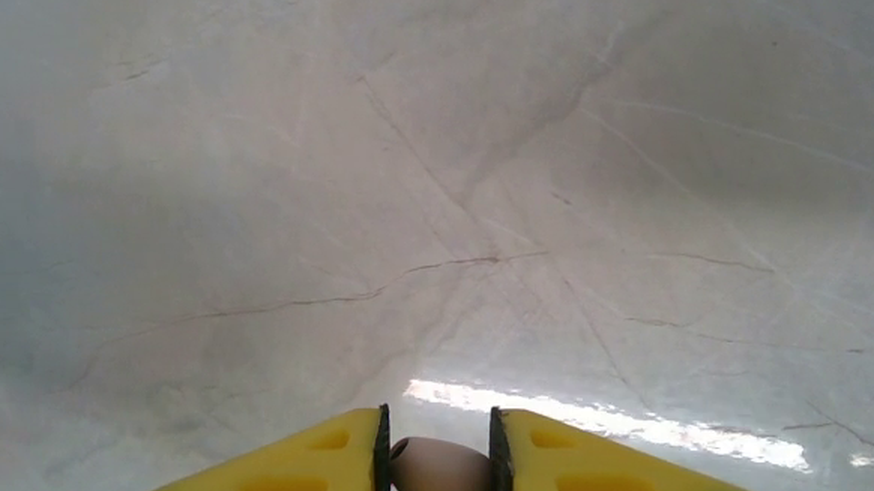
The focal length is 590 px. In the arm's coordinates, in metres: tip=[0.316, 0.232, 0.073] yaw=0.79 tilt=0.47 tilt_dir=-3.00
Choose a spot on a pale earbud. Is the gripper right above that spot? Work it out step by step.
Pale earbud: at (443, 478)
Spot straight below the gripper: (440, 440)
Gap right in the image: about 0.002 m
Gap up in the image: about -0.004 m
Image right, in the arm's axes = (cos(yaw), sin(yaw)) = (cos(0.79), sin(0.79)) = (0.704, 0.710)
Image up, in the arm's axes = (-sin(yaw), cos(yaw)) = (-0.710, 0.704)
Move = gap right * image right + gap up * image up = 0.002 * (0.704, 0.710) + (-0.004) * (-0.710, 0.704) = (0.004, -0.001) m
Goal = tip + move = (0.316, 0.232) + (0.004, -0.001) = (0.320, 0.231) m
Distance to move = sqrt(0.004^2 + (-0.001)^2) = 0.004 m
Lined up (within 0.02 m)? 0.004 < 0.02, so yes
